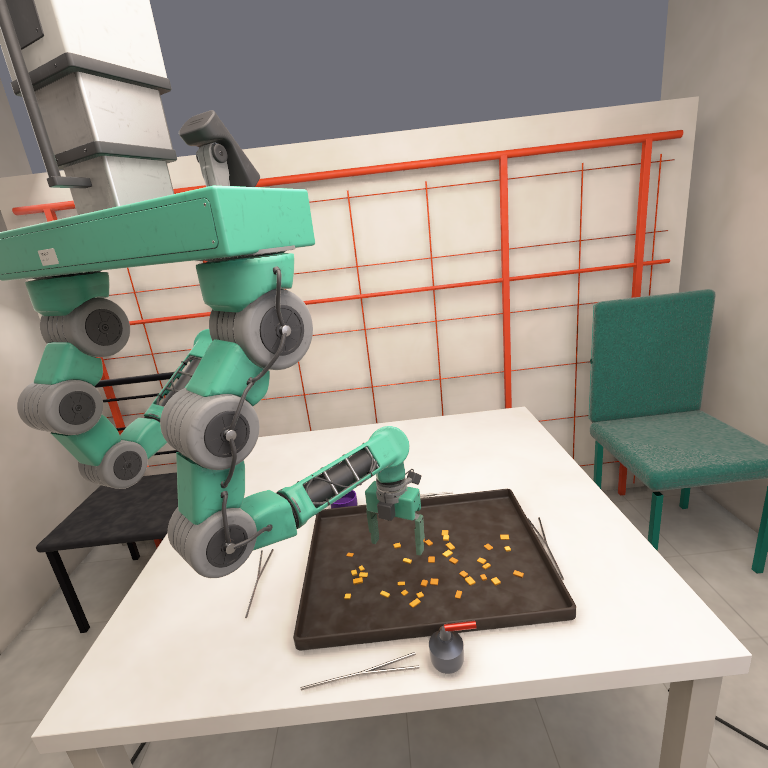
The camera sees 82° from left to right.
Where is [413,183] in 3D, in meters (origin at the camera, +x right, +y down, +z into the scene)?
(0.137, -0.929, 2.051)

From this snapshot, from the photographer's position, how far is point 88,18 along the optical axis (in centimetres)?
58.2

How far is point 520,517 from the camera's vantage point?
51.18 inches

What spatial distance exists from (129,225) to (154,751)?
1787 mm

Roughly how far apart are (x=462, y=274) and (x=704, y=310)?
112.6 cm

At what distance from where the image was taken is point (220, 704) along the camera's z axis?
34.42 inches

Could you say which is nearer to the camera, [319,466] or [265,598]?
[265,598]

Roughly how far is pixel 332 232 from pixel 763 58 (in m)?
1.951

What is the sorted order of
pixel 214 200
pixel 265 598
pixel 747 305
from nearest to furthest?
1. pixel 214 200
2. pixel 265 598
3. pixel 747 305

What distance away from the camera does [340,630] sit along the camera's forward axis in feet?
3.287

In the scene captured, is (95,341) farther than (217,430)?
Yes

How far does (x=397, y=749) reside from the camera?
143.6cm

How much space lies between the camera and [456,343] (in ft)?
7.555

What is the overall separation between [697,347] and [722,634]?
161.2cm

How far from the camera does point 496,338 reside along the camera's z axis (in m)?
2.302

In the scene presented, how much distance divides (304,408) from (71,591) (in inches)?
51.75

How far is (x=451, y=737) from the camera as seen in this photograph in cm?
145.2

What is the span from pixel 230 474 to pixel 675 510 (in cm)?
257.7

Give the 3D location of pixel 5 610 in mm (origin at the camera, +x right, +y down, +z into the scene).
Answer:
(-1726, 1033, 2020)

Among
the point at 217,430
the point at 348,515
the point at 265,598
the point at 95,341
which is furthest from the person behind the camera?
the point at 348,515

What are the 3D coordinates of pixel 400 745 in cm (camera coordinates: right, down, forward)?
(5.4, 118.0, 144.6)

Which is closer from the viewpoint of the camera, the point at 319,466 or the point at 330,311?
the point at 319,466

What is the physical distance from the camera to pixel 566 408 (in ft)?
8.014
